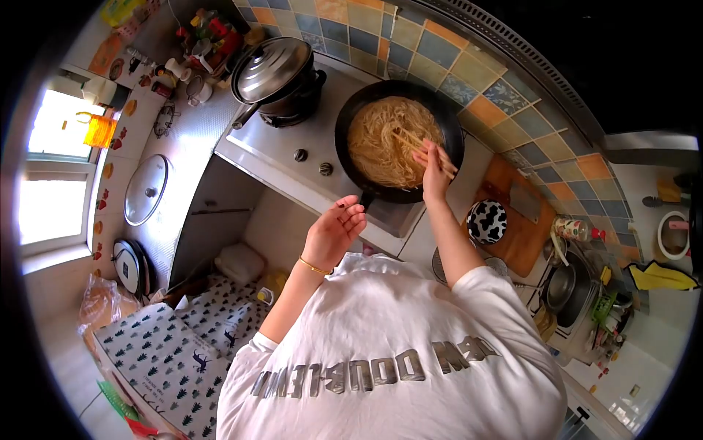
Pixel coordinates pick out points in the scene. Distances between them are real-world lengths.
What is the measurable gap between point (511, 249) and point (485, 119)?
1.500 ft

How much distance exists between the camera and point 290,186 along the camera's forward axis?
663 millimetres

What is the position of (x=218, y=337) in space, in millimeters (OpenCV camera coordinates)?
(-584, 450, 695)

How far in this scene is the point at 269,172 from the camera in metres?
0.658

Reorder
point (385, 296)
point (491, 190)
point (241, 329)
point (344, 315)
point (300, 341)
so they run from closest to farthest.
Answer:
point (300, 341), point (344, 315), point (385, 296), point (491, 190), point (241, 329)

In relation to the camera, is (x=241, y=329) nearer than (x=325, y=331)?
No

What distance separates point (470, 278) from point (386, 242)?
347 millimetres

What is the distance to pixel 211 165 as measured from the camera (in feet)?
2.265

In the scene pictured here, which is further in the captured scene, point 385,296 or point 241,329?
point 241,329

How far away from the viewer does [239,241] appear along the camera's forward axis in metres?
1.286

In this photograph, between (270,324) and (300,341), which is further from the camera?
(270,324)

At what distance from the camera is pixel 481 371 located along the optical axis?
171 millimetres

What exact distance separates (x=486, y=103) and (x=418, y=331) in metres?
0.572

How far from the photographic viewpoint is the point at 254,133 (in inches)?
87.31

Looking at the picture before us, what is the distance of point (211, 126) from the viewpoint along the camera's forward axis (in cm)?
65.1

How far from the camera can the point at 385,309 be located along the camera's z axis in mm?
289

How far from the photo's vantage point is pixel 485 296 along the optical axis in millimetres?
324

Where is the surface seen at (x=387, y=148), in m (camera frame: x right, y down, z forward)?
(0.064, -0.206, 0.571)

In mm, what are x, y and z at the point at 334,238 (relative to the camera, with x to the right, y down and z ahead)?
(-48, 21, 384)

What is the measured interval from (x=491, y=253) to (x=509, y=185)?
0.247 meters

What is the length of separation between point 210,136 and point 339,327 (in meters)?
0.817

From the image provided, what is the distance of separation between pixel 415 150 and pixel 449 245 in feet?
0.757

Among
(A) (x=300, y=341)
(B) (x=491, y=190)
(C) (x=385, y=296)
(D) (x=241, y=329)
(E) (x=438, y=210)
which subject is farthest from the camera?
(D) (x=241, y=329)
